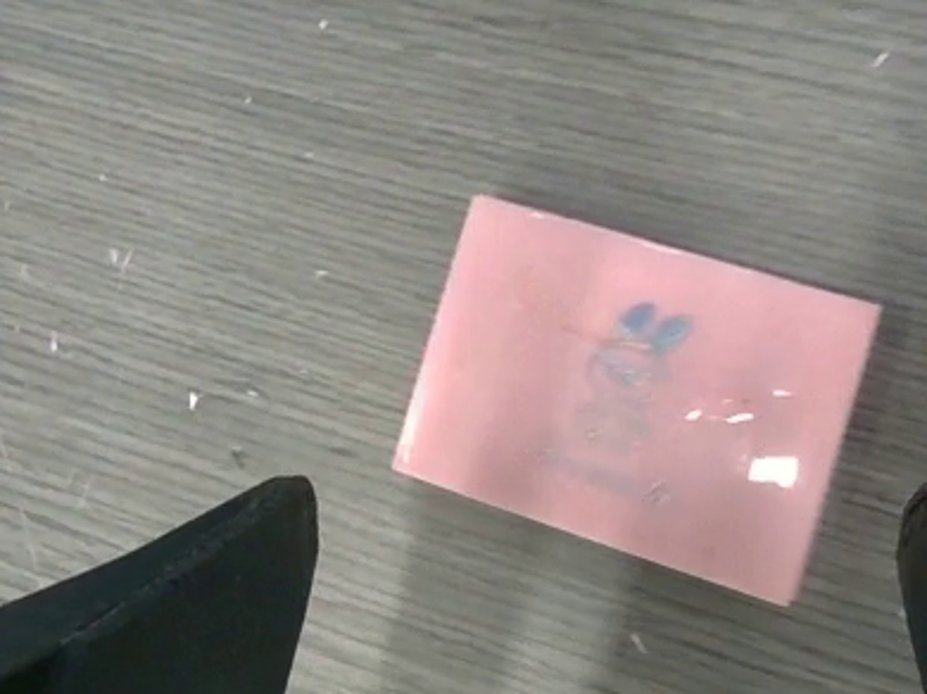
[request] What's the distance to the pink compact from the camera position? Give it in centimetres.
[reply] Close to 17.6 cm.
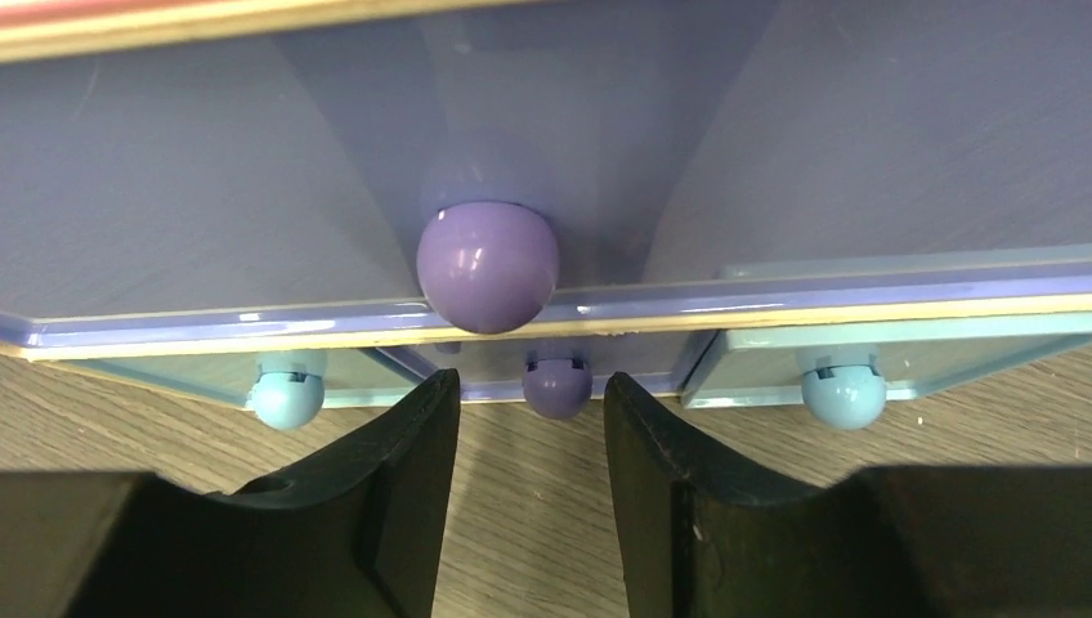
[request] What's the distance to the purple knob at (487, 250) from the camera position? Give it in centimetres.
[reply] Close to 7.5 cm.
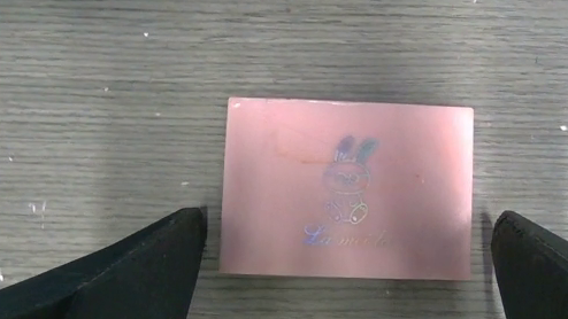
[request] What's the distance to the pink compact from the camera position? Give it in centimetres.
[reply] Close to 15.1 cm.
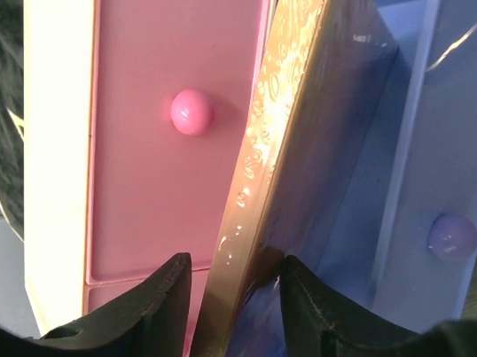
[request] What's the distance to the round knob at (191, 110) from the camera position? Give it in centimetres.
[reply] Close to 15.6 cm.
